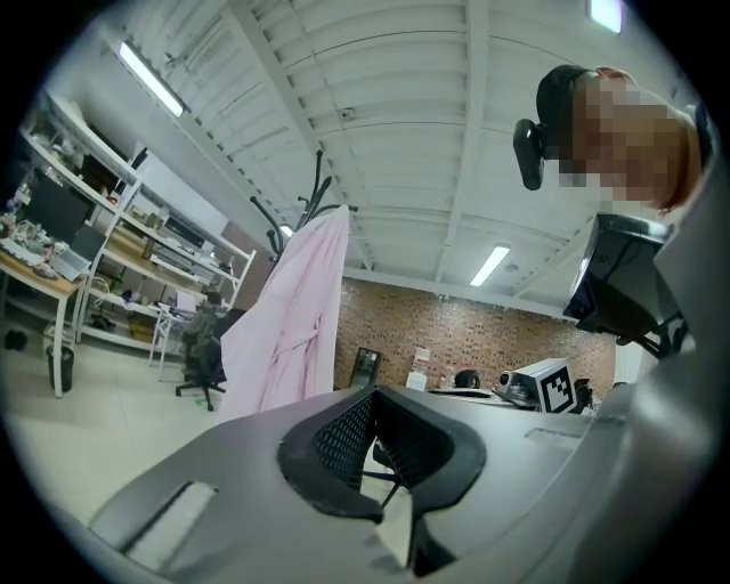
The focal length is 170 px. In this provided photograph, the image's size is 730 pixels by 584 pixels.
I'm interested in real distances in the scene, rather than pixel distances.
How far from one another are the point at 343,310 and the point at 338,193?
7.738ft

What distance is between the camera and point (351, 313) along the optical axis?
3.63m

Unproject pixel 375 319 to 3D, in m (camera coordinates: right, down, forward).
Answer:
(0.126, 0.528, 3.467)

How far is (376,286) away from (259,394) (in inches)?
138.17

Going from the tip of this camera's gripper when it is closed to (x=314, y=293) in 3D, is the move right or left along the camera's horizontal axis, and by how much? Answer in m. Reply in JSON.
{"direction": "left", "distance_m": 0.124}

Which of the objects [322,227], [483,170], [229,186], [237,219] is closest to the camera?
[322,227]

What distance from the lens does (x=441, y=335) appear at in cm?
308.2

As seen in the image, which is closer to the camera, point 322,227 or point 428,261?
point 322,227

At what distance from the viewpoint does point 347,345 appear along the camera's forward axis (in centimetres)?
340.2

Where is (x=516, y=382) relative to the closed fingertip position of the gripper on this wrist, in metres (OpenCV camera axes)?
(0.197, 0.071, 0.072)

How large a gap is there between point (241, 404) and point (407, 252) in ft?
10.35

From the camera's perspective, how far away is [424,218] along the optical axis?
216.2 cm

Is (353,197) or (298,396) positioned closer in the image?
(298,396)

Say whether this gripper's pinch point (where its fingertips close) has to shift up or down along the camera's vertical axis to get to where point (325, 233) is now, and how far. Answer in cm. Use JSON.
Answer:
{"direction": "up", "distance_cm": 20.2}

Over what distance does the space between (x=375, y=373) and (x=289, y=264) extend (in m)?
3.09

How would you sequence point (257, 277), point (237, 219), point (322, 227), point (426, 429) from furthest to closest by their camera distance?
1. point (257, 277)
2. point (237, 219)
3. point (322, 227)
4. point (426, 429)

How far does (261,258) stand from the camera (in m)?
4.83

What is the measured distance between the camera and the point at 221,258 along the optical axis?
2.73 meters

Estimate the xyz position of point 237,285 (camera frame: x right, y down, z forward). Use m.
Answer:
(-2.089, -0.132, 2.343)

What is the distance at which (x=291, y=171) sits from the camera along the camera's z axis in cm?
187.4

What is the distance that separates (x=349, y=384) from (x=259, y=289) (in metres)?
3.61

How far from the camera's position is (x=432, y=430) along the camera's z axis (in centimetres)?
6.4

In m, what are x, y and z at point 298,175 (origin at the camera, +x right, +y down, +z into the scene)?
(-0.942, -1.575, 1.915)

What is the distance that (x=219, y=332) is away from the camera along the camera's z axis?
4.092 feet

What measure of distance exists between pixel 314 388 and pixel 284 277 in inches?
9.05

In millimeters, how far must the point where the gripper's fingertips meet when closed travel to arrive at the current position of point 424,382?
3005
